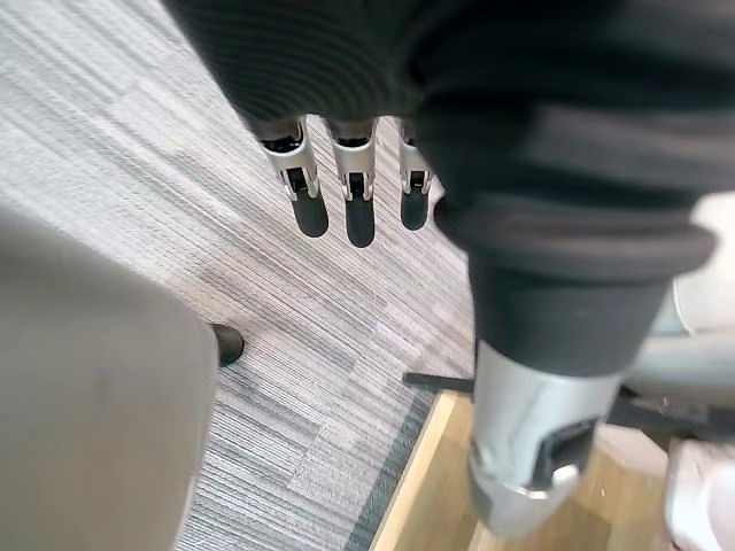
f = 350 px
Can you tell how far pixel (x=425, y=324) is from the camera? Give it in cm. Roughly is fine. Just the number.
68
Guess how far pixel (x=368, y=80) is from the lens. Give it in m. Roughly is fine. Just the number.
0.07
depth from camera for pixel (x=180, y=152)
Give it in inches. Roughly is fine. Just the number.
21
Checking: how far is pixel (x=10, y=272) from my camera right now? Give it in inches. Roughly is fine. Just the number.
6
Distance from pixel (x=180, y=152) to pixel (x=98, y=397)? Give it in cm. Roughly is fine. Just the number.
48
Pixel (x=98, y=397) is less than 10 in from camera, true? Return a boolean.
True
